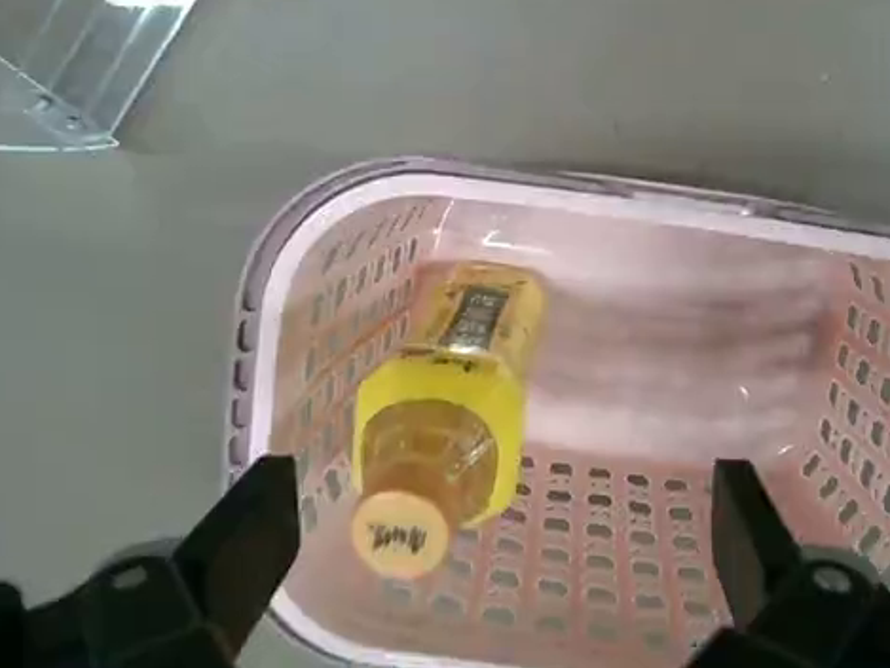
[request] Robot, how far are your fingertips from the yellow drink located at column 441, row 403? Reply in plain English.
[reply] Distance from the fingertips to the yellow drink located at column 441, row 403: 10.0 cm.
